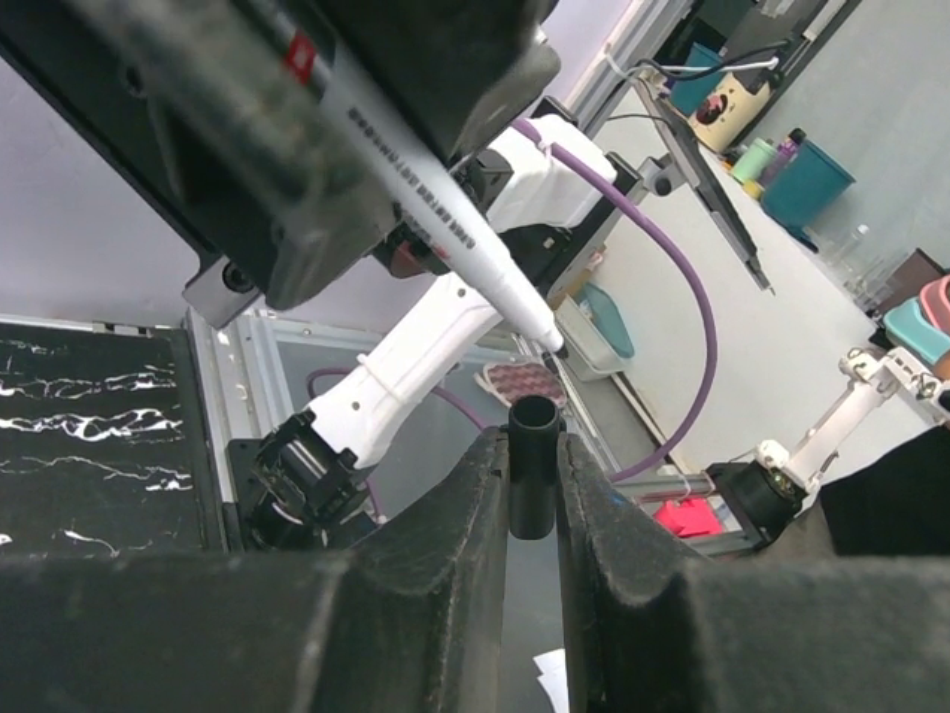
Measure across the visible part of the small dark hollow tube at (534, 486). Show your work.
True size ~ 3.1 cm
Opposite edges: (534, 396), (534, 539)
Size in pixels = 539 - 396 = 143 px
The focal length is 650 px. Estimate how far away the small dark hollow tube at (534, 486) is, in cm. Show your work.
Distance = focal length * true size / size in pixels = 650 * 3.1 / 143 = 14.1 cm
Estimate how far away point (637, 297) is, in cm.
274.8
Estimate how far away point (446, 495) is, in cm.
10.0
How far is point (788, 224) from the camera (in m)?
2.47
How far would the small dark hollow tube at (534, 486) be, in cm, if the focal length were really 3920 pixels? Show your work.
Distance = focal length * true size / size in pixels = 3920 * 3.1 / 143 = 85.0 cm
